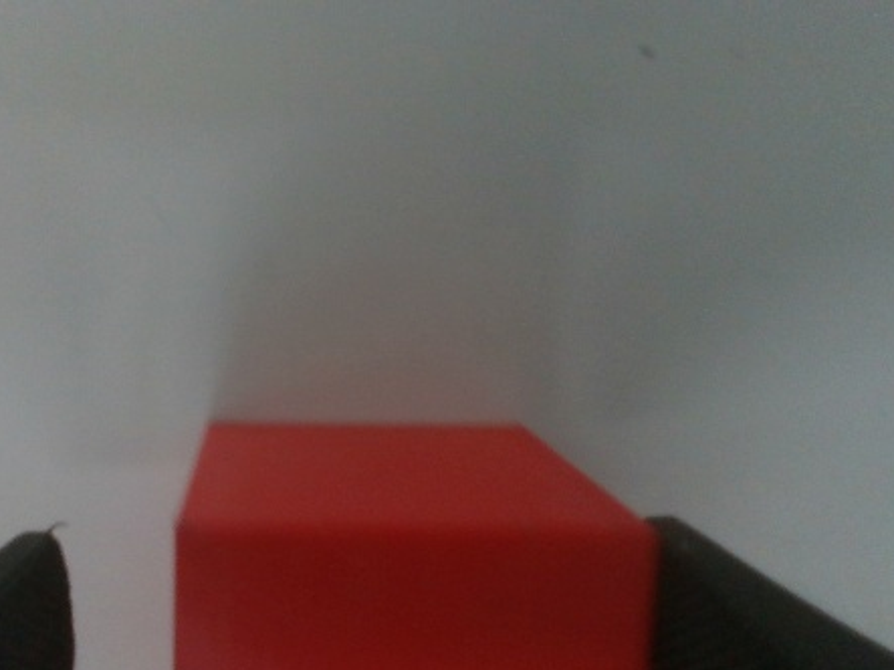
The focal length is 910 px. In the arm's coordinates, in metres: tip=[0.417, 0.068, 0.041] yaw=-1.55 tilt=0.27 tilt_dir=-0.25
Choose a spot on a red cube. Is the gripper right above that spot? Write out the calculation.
Red cube: at (406, 576)
Spot straight below the gripper: (353, 587)
Gap right in the picture: about 0.004 m
Gap up in the picture: about 0.006 m
Picture right, in the arm's axes = (cos(yaw), sin(yaw)) = (cos(-1.55), sin(-1.55)) = (0.021, -1.000)
Picture up, in the arm's axes = (-sin(yaw), cos(yaw)) = (1.000, 0.021)
Move = gap right * picture right + gap up * picture up = 0.004 * (0.021, -1.000) + 0.006 * (1.000, 0.021) = (0.006, -0.004) m
Goal = tip + move = (0.417, 0.068) + (0.006, -0.004) = (0.423, 0.064) m
Distance to move = sqrt(0.006^2 + (-0.004)^2) = 0.007 m
Lined up (within 0.02 m)? 0.007 < 0.02, so yes
